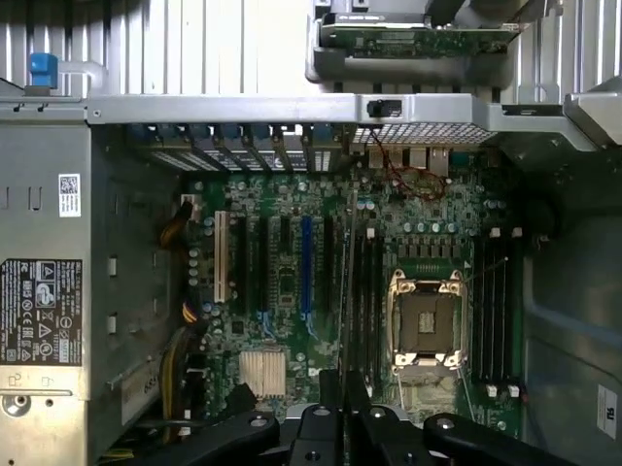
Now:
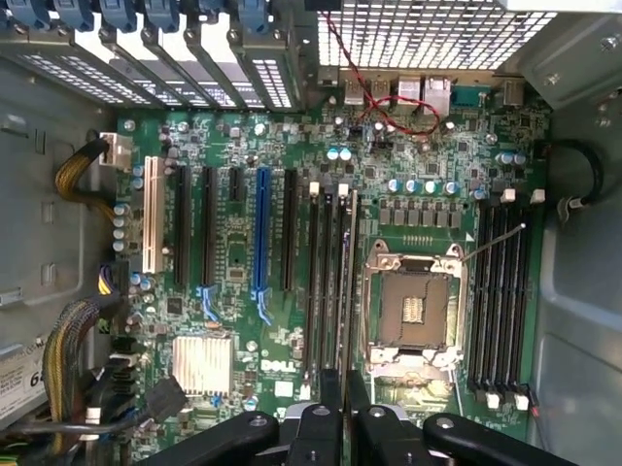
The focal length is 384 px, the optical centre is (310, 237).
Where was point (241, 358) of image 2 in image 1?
[292, 367]
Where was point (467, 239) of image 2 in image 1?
[466, 266]
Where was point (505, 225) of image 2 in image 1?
[494, 255]
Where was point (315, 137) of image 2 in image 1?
[345, 191]
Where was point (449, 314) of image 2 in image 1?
[454, 324]
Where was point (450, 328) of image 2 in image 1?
[456, 336]
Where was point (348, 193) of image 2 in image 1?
[374, 235]
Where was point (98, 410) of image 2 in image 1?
[189, 411]
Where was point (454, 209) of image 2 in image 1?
[454, 243]
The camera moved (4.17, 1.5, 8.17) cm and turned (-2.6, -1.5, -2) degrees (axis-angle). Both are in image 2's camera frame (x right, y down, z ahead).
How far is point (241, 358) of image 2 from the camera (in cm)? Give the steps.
In image 1: (292, 367)
Lens distortion: small
Corrected for the turn = (292, 367) rotated by (2.6, 1.5, 2) degrees = (298, 347)
Shift in x = 298 − 241 = 57 px
Pixels from centre = 298 − 310 = -12 px
Depth = (focal length × move right − pixels from centre × move ahead) / shift = (384 × 4.17 − (-12) × 8.17) / 57 = (1601.28 − (-98.04)) / 57 = 1699.32 / 57 = 29.8 cm
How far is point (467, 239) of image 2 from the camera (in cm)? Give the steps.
In image 1: (466, 266)
Lens distortion: small
Corrected for the turn = (466, 266) rotated by (2.6, 1.5, 2) degrees = (477, 254)
Shift in y = 254 − 239 = 15 px
Pixels from centre = 254 − 237 = 17 px
Depth = (focal length × move down − pixels from centre × move ahead) / shift = (384 × 1.5 − 17 × 8.17) / 15 = (576 − 138.89) / 15 = 437.11 / 15 = 29.1 cm
